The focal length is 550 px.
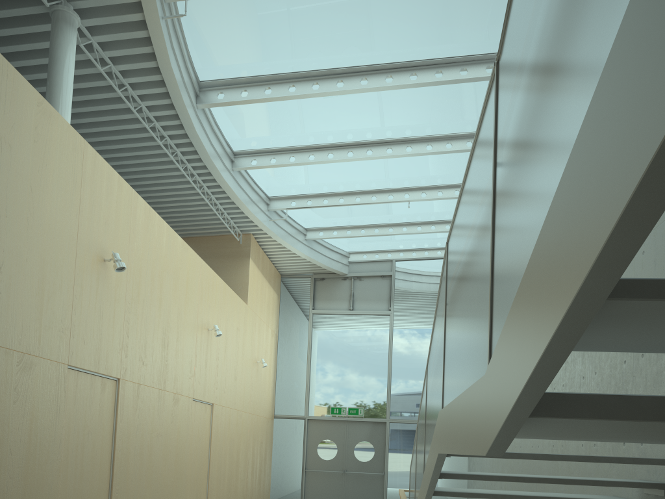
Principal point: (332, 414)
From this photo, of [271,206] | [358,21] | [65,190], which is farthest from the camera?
[271,206]

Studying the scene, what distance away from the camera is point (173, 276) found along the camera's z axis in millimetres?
7128

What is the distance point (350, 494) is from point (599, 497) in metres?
9.24

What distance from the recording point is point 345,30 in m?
6.07

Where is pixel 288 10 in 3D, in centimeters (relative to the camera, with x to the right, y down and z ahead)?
(-46, -422, 576)

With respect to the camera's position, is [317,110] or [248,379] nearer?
[317,110]

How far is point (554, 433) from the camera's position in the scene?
90.0 inches

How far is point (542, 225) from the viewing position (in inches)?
41.6

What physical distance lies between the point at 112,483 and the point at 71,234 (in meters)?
2.47

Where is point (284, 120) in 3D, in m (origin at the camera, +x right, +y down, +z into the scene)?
(-0.68, -4.15, 7.79)

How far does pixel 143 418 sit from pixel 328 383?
7.42 m

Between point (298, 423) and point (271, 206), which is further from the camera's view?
point (298, 423)

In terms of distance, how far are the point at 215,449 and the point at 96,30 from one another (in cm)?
569

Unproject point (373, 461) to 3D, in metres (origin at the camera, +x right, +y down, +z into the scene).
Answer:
(0.99, 1.13, 13.29)

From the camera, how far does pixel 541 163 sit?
115cm

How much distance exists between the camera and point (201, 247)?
430 inches

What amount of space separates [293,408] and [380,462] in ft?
8.21

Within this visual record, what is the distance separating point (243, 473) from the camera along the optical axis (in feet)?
35.7

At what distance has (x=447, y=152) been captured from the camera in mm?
8362

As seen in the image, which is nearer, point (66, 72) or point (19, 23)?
point (66, 72)

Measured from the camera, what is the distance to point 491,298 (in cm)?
169

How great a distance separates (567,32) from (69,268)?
4757 mm

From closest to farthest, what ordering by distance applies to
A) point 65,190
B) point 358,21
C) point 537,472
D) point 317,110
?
point 65,190
point 358,21
point 537,472
point 317,110
